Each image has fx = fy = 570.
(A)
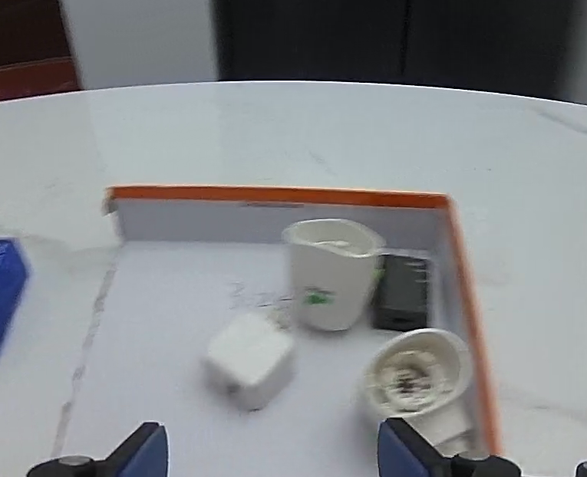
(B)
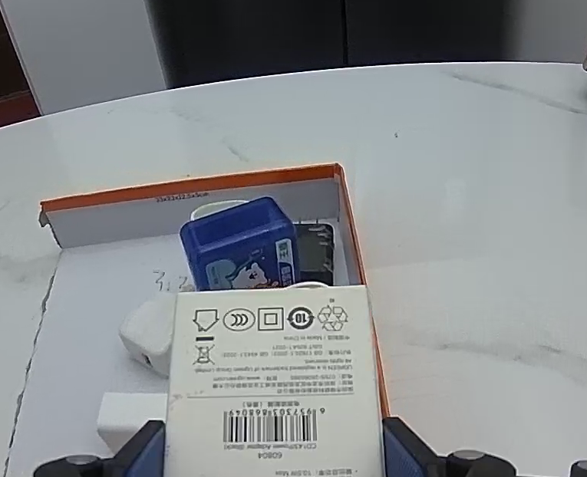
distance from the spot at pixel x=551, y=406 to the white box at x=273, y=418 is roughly 23.8 centimeters
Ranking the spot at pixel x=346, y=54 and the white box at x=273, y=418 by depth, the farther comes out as the spot at pixel x=346, y=54.
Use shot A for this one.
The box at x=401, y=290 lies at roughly 34.3 centimeters from the camera.
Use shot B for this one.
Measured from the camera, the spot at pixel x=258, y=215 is 30.8 centimeters away.
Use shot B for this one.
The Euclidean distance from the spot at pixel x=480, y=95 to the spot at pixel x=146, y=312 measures 40.0 centimeters.
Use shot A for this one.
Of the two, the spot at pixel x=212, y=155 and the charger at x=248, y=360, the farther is the spot at pixel x=212, y=155.
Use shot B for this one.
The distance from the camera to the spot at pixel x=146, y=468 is 10.8 centimeters.
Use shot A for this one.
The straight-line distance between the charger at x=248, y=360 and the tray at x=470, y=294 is 12.7 centimeters.
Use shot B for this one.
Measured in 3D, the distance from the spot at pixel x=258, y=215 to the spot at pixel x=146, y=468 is 20.9 centimeters.
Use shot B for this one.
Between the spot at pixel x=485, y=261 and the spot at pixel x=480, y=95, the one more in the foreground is the spot at pixel x=485, y=261.
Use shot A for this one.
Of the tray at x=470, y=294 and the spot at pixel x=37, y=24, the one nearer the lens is the tray at x=470, y=294.
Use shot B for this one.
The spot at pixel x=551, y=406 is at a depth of 30.2 centimeters.
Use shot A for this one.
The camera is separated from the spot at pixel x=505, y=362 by 33.0 centimeters.
